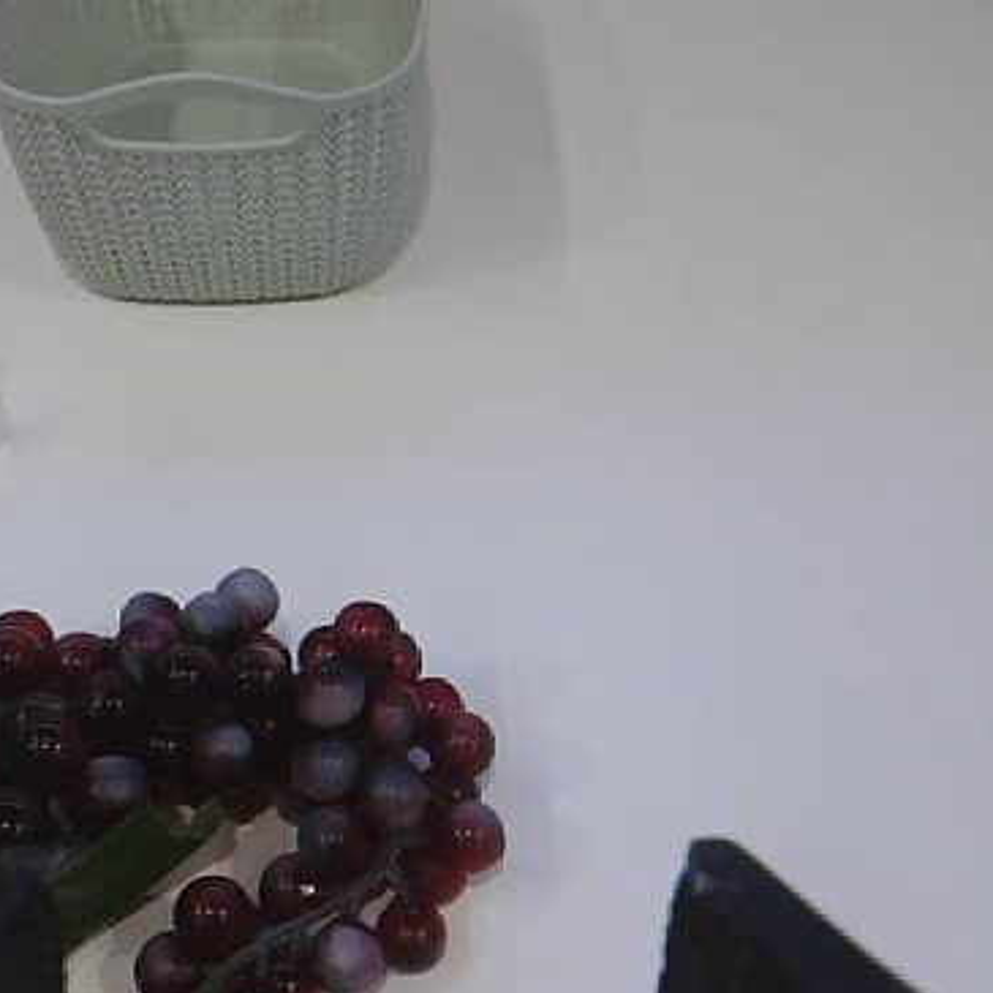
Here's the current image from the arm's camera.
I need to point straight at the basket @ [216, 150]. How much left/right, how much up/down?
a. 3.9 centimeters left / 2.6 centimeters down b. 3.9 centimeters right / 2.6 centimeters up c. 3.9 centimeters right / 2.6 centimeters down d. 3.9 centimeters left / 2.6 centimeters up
d
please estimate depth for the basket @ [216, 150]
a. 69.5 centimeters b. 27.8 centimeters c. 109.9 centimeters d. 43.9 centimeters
d
